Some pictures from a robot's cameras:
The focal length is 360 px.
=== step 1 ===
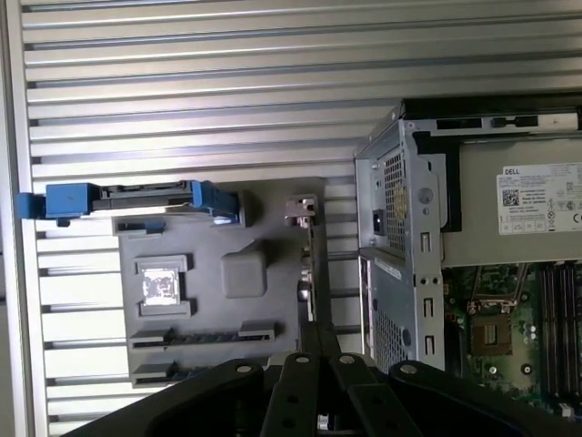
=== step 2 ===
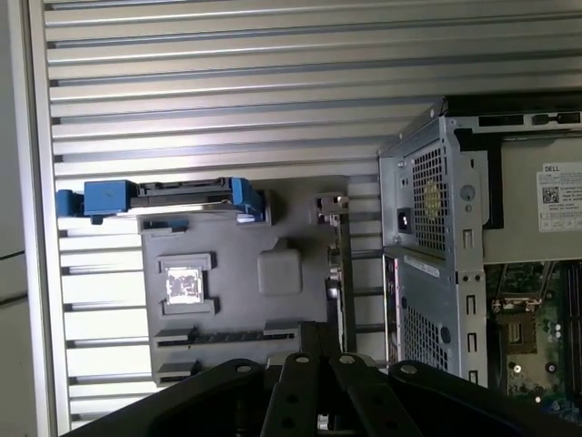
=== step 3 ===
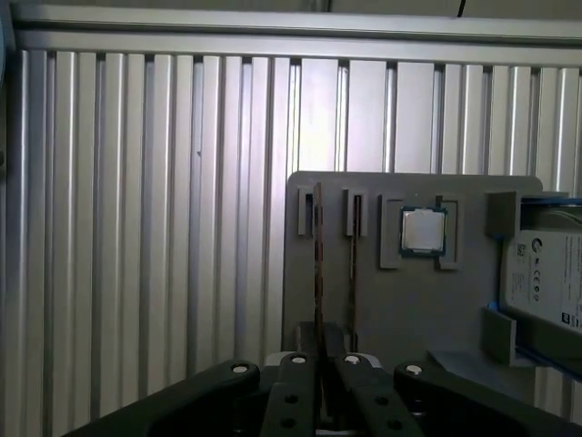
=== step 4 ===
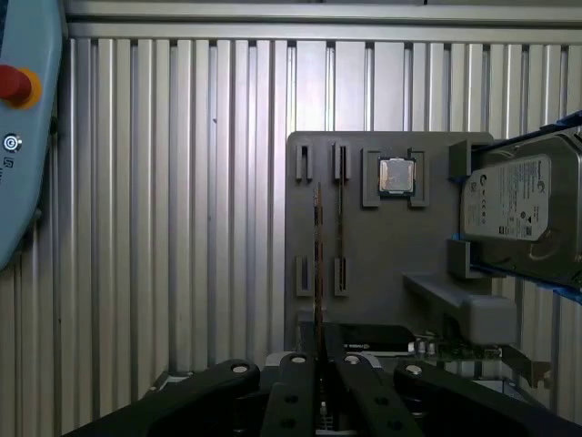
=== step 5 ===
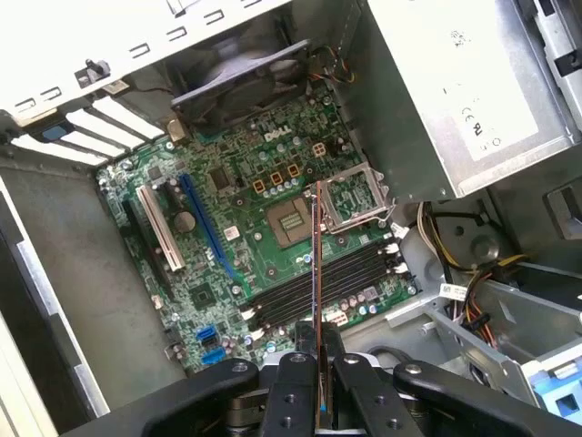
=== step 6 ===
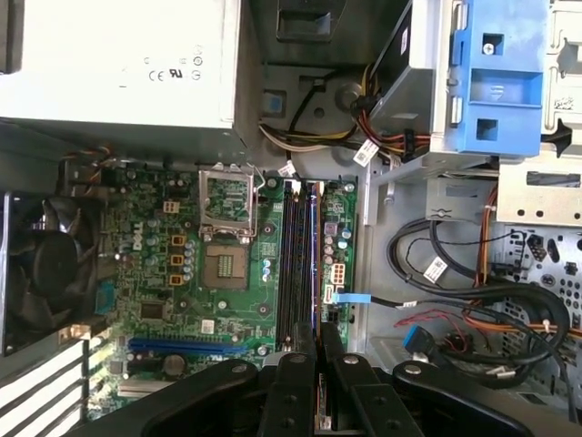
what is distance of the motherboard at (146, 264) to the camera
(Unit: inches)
Approx. 13.2 in.
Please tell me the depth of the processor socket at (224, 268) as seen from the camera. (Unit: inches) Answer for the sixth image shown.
Approx. 13.2 in.
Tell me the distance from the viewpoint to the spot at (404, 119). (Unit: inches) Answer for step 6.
Approx. 11.2 in.
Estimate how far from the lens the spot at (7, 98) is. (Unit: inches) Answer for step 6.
Approx. 7.6 in.
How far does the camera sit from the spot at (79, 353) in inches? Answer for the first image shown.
Approx. 15.0 in.
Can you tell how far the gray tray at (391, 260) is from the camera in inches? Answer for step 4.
Approx. 14.0 in.
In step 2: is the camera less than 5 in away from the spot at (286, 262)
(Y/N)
N.
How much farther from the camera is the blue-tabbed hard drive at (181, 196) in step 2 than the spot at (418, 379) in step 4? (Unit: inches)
4.9 in.
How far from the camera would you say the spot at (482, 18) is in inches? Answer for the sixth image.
Approx. 7.1 in.
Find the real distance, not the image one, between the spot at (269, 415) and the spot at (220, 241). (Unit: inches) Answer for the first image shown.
Approx. 11.8 in.
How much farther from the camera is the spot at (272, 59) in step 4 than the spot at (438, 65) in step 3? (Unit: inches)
2.7 in.
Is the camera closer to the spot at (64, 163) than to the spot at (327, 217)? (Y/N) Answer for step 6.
Y.
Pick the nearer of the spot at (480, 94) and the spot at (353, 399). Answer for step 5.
The spot at (353, 399).
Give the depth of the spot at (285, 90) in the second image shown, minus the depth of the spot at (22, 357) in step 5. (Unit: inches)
7.0 in.
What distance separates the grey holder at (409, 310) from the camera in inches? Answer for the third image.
Approx. 11.3 in.
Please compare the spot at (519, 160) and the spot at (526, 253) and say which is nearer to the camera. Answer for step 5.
The spot at (519, 160).
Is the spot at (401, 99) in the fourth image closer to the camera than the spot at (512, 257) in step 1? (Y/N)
N.
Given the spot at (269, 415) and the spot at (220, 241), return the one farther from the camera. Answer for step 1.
The spot at (220, 241).
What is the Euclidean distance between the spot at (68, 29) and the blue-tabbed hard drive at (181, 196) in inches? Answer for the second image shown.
Approx. 11.6 in.
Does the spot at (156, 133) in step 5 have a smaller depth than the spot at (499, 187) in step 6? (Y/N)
N.
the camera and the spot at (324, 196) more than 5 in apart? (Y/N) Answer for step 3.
Y.
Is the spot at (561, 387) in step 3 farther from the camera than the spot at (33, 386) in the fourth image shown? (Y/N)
N.
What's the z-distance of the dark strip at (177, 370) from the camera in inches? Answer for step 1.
Approx. 14.7 in.
